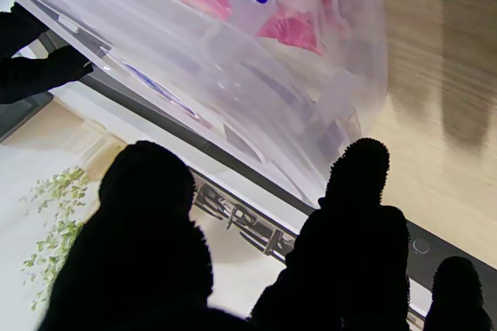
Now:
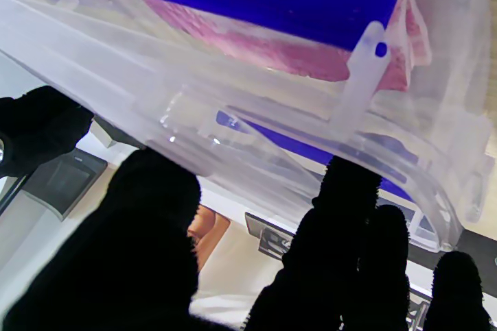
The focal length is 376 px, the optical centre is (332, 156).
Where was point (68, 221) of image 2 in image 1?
[2, 147]
